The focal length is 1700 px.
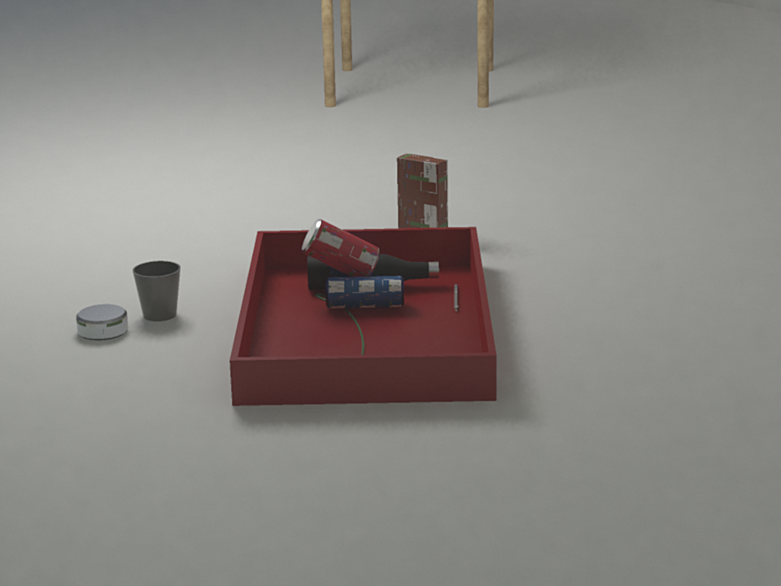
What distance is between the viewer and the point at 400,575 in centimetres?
209.3

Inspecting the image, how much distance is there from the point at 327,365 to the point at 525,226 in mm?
894

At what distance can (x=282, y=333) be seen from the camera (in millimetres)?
2829

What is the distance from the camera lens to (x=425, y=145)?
3.882 metres

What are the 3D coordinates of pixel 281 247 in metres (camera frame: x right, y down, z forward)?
(-0.200, -0.084, 3.101)

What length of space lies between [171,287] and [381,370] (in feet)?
1.649

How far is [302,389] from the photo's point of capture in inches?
100.75

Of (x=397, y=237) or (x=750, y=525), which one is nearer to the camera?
(x=750, y=525)

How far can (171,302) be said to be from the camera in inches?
113.81

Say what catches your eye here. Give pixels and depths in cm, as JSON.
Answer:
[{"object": "can", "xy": [340, 249], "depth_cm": 290.5}, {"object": "box", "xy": [422, 191], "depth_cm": 321.5}]

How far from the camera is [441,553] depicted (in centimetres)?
214.2

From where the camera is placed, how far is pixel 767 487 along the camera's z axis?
228.8 centimetres

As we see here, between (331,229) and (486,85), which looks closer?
(331,229)

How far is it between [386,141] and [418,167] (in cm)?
72.9

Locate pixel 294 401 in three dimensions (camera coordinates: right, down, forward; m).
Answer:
(-0.146, 0.164, 2.566)

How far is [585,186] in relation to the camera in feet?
11.692

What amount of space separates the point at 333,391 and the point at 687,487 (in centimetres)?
56.8

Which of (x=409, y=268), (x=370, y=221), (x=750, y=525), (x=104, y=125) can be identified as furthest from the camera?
(x=104, y=125)
